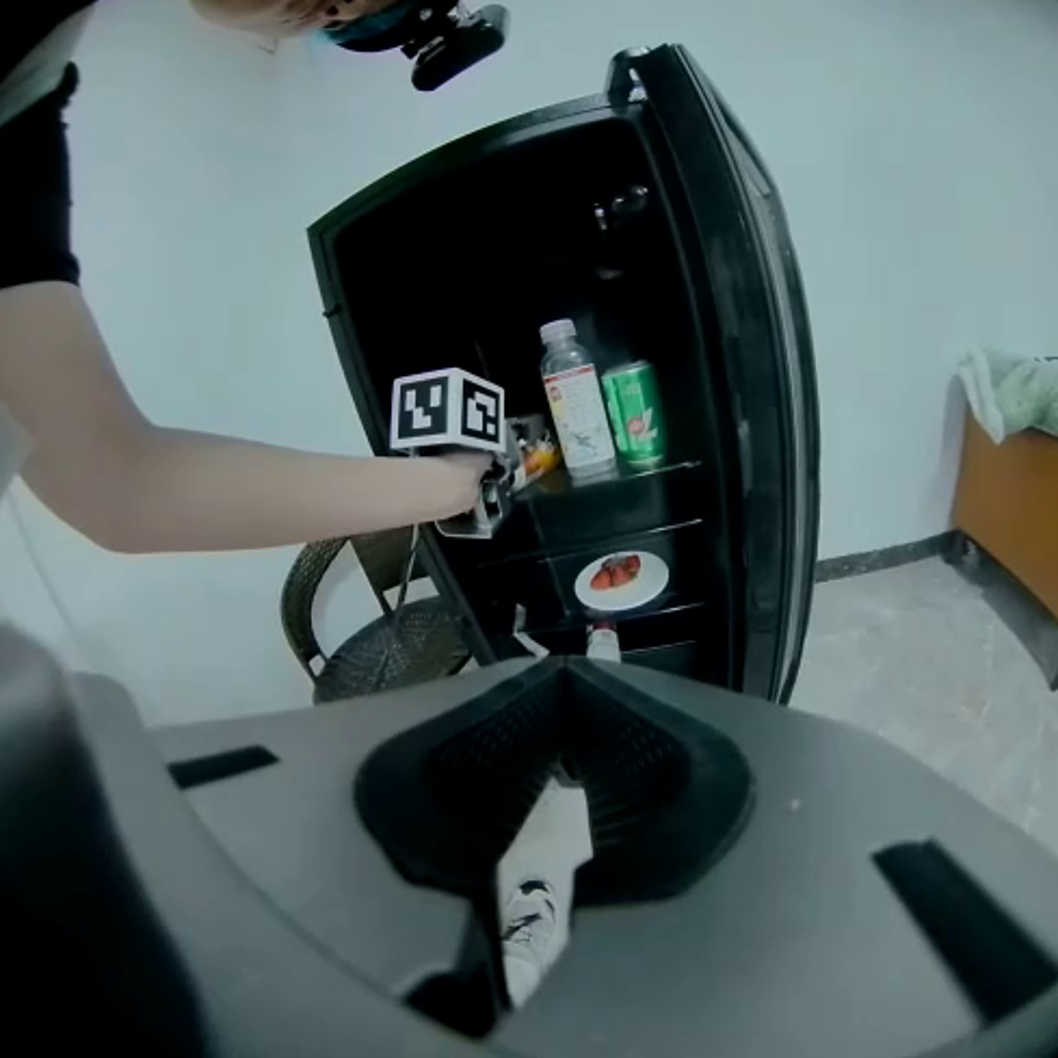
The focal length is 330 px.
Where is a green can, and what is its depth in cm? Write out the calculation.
Position in the image: (630, 386)
Endpoints: (626, 366), (646, 466)
Span in the image = sqrt((646 - 626)^2 + (466 - 366)^2) = 102 px
Physical span: about 11.4 cm
Distance = focal length * physical span / span in the image = 330 * 11.4 / 102 = 36.9 cm
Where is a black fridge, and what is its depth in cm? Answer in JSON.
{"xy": [626, 213], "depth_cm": 24.8}
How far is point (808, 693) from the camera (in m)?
0.662
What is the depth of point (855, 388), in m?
0.656
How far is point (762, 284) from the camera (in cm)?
19.1
